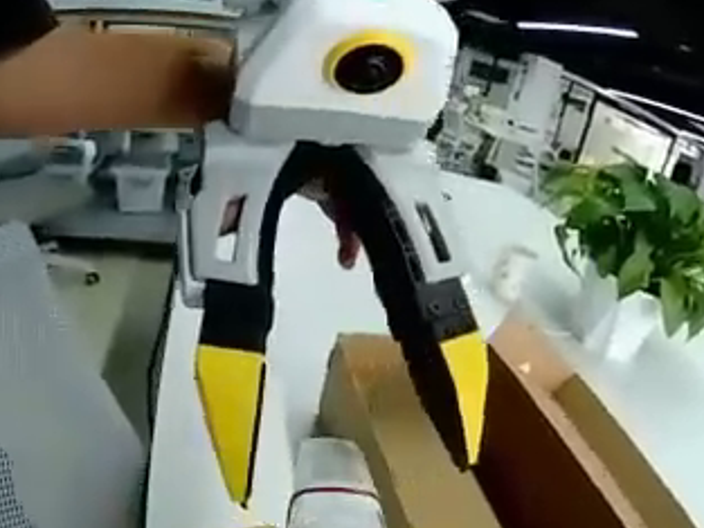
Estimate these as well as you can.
1. The surface at (25, 277) is less than 500 mm from camera, true?
A) No B) Yes
B
2. The surface at (556, 144): how much farther than the surface at (687, 66)?
A) 1517 mm B) 2269 mm
A
3. the depth at the surface at (127, 488)?
A) 291 mm B) 46 mm C) 85 mm D) 157 mm
A
4. the depth at the surface at (590, 376)?
A) 215 mm B) 605 mm C) 128 mm D) 361 mm
B
5. Say the depth of the surface at (628, 394).
A) 585 mm B) 1088 mm C) 314 mm
A
